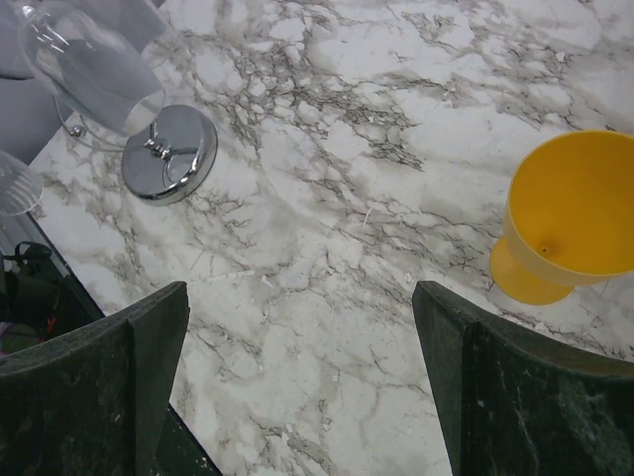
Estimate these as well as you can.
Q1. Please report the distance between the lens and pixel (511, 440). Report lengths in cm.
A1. Roughly 7.7 cm.

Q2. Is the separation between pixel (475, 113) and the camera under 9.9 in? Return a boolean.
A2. false

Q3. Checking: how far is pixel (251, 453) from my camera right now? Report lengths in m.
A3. About 0.389 m.

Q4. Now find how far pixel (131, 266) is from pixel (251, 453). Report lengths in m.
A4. 0.280 m or so.

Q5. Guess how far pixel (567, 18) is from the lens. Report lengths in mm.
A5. I'd estimate 412 mm.

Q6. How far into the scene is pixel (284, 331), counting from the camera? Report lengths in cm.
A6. Somewhere near 41.4 cm.

